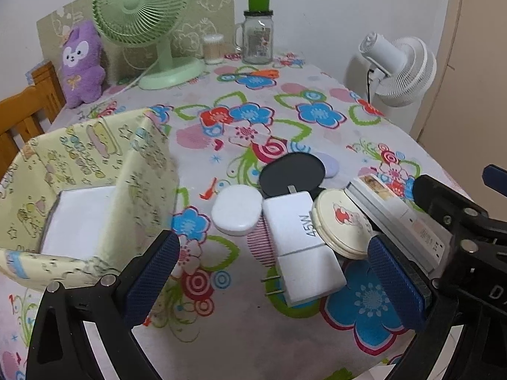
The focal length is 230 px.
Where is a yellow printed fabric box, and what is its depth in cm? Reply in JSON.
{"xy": [122, 150], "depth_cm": 19.7}
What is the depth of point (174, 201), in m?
0.22
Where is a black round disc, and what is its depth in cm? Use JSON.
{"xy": [299, 170], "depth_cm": 24.2}
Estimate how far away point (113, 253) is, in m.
0.09
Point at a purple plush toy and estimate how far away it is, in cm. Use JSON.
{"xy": [87, 81], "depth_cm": 38.9}
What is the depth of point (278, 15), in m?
0.58
